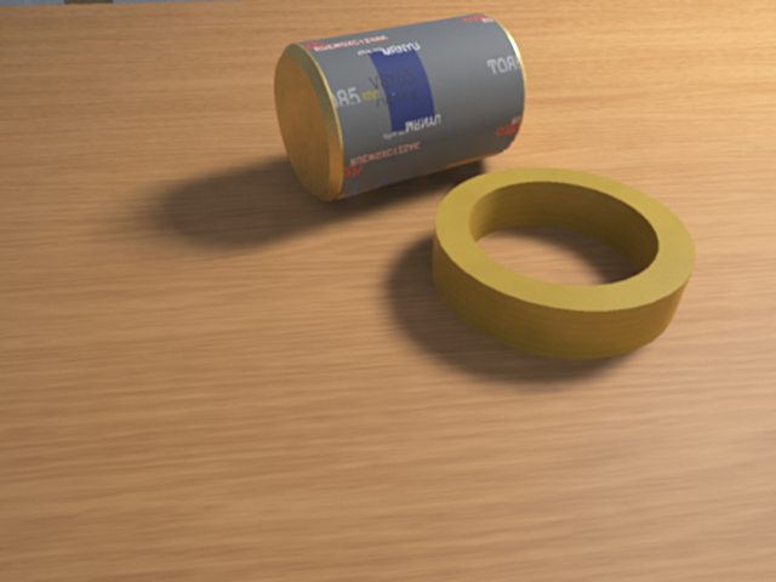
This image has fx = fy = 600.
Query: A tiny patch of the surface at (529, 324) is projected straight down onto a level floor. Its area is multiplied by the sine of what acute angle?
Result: 0°
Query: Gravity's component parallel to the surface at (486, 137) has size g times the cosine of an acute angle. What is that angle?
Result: 15°
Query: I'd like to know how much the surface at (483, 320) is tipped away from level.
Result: 90°
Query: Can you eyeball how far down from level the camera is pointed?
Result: 40°
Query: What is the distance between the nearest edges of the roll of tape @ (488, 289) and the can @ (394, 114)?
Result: 2.5 cm
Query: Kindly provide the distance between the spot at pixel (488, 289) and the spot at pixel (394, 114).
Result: 9.8 cm
